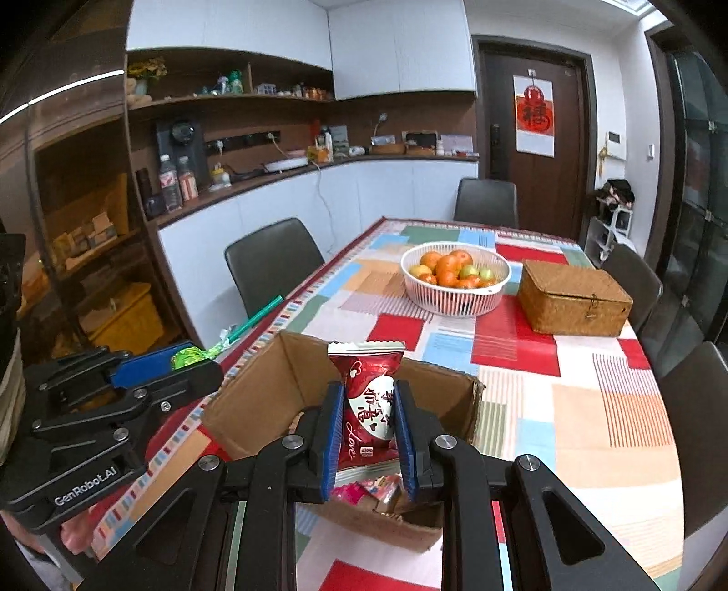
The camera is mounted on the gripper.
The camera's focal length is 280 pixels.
Distance from camera: which is greater, the spot at pixel <427, 432> or the spot at pixel <310, 360>? Return JSON. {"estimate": "spot at pixel <310, 360>"}
Distance from camera: which is greater, the spot at pixel <472, 142> or the spot at pixel <528, 376>? Return JSON. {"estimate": "spot at pixel <472, 142>"}
Distance from camera: which is greater, the spot at pixel <524, 419> or the spot at pixel <371, 95>? Return JSON. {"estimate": "spot at pixel <371, 95>"}
